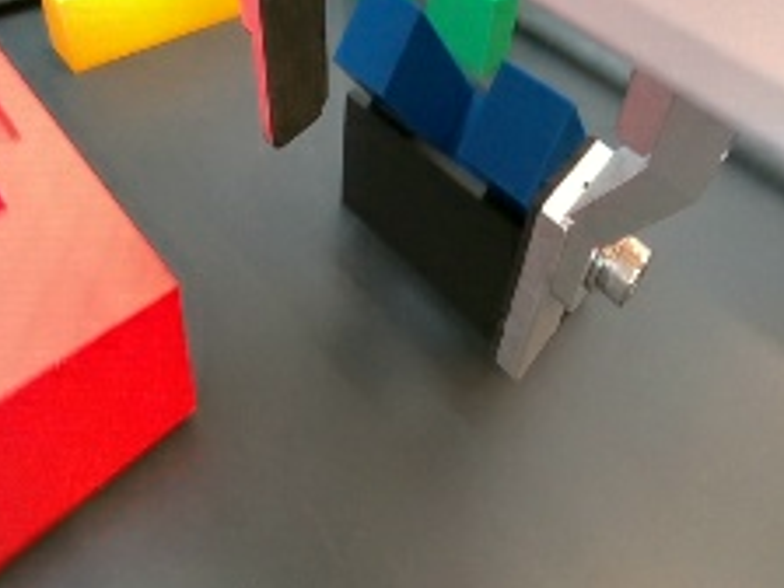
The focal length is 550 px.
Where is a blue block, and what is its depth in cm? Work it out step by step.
Pixel: (386, 47)
Endpoints: (379, 98), (438, 38)
Apparent size = √((438 - 379)² + (98 - 38)²) = 84 px
Actual size ≈ 3.4 cm
Distance from the camera = focal length × actual size / apparent size = 550 × 3.4 / 84 = 22.3 cm
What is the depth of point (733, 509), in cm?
21.3
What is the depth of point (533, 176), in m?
0.187
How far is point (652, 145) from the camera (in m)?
0.091
